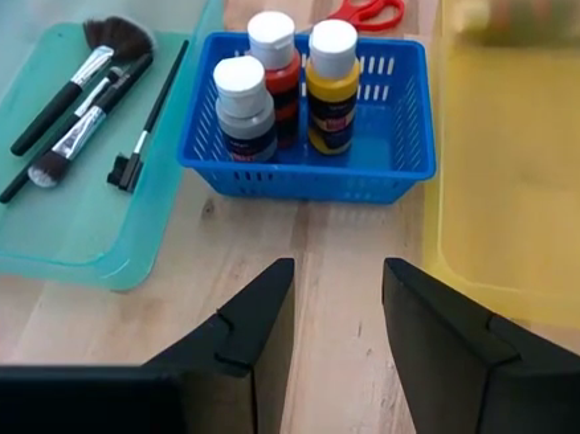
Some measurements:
In photo terms, if a rope tied to the blue basket at (397, 156) is pulled rightwards, does the blue basket at (397, 156) move away from the centre or toward the centre? away from the centre
Assuming x increases rightward, does the blue basket at (397, 156) have a smaller x-coordinate than the image's centre pixel? no
